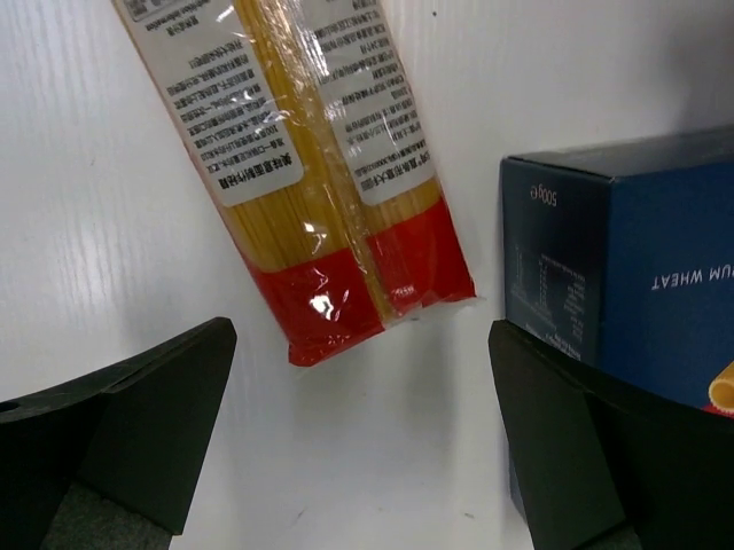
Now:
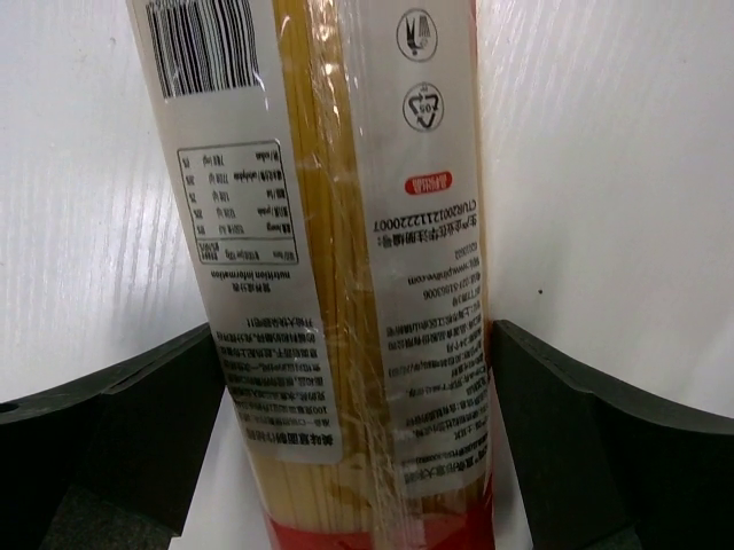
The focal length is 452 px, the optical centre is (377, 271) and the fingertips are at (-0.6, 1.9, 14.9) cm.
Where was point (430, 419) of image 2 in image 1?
[366, 124]
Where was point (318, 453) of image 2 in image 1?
[283, 176]
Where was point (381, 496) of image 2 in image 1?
[349, 209]
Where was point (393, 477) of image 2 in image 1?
[354, 188]
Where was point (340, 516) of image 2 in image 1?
[318, 240]
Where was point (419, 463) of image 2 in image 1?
[370, 170]
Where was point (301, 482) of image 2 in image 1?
[278, 213]
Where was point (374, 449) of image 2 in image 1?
[330, 164]
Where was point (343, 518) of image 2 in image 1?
[323, 241]
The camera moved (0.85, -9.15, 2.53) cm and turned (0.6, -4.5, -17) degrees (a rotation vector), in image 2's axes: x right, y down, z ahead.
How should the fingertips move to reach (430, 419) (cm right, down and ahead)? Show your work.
In image 1: (366, 124)
Lens distortion: small
Corrected for the turn = (366, 124) rotated by (-0.6, 4.5, 17) degrees = (444, 137)
Parallax in y = 137 - 419 = -282 px
Pixels from centre = 137 - 271 = -134 px
Depth = (focal length * move down - pixels from centre * move ahead) / parallax = (452 * (-9.15) - (-134) * 2.53) / (-282) = (-4135.8 - (-339.02)) / (-282) = -3796.78 / (-282) = 13.5 cm
Right of the camera = (x - centre x) * depth / focal length = (430 - 377) * 13.5 / 452 = 1.6 cm
Down from the camera = (y - centre y) * depth / focal length = (419 - 271) * 13.5 / 452 = 4.4 cm
Offset = (right, down, depth) - fingertips = (1.6, 4.4, 13.5) - (-0.6, 1.9, 14.9) = (2.2, 2.5, -1.4) cm
Between the fingers? maybe
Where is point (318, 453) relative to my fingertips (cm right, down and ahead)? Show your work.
In image 1: (283, 176)
Lens distortion: small
Corrected for the turn = (283, 176) rotated by (-0.6, 4.5, 17) degrees = (350, 164)
Parallax in y = 164 - 453 = -289 px
Pixels from centre = 164 - 271 = -107 px
Depth = (focal length * move down - pixels from centre * move ahead) / parallax = (452 * (-9.15) - (-107) * 2.53) / (-289) = (-4135.8 - (-270.71)) / (-289) = -3865.09 / (-289) = 13.4 cm
Right of the camera = (x - centre x) * depth / focal length = (318 - 377) * 13.4 / 452 = -1.7 cm
Down from the camera = (y - centre y) * depth / focal length = (453 - 271) * 13.4 / 452 = 5.4 cm
Offset = (right, down, depth) - fingertips = (-1.7, 5.4, 13.4) - (-0.6, 1.9, 14.9) = (-1.1, 3.5, -1.5) cm
Between the fingers? maybe
